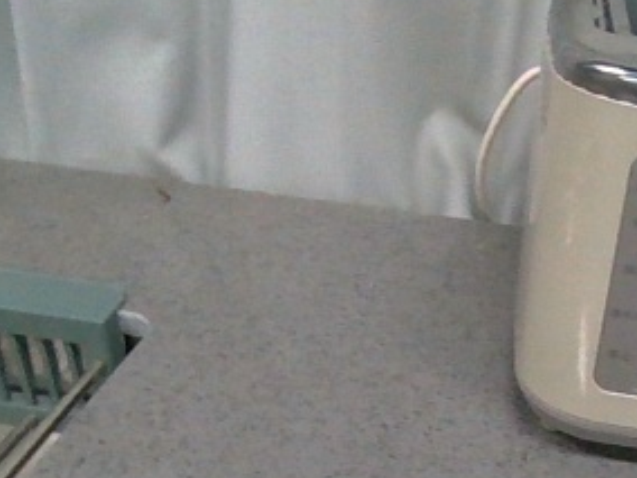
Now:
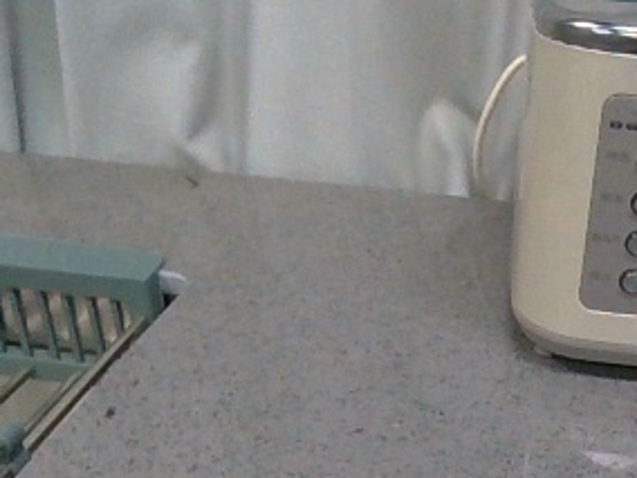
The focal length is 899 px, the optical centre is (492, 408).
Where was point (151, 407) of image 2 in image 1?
out of view
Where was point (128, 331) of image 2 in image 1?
[87, 374]
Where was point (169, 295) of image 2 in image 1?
[131, 337]
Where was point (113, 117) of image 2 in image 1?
[78, 120]
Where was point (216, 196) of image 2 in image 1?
[190, 212]
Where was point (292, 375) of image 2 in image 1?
[262, 453]
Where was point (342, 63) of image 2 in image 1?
[331, 69]
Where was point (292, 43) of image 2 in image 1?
[276, 45]
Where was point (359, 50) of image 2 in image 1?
[351, 55]
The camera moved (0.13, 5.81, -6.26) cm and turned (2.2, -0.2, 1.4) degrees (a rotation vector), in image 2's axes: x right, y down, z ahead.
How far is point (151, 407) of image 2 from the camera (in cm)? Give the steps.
Same point in image 1: out of view, so can't triangulate
Depth by eye ≈ 45.7 cm
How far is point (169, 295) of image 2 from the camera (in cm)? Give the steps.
Same point in image 1: (131, 337)
Lens distortion: small
Corrected for the turn = (131, 337) rotated by (-2.2, 0.2, -1.4) degrees = (134, 380)
Disparity in y = 380 - 295 = 85 px
Pixels from centre = 380 - 408 = -28 px
Depth = (focal length · move down - pixels from centre · move ahead) / disparity = (899 · 5.81 - (-28) · (-6.26)) / 85 = (5223.19 - 175.28) / 85 = 5047.91 / 85 = 59.4 cm
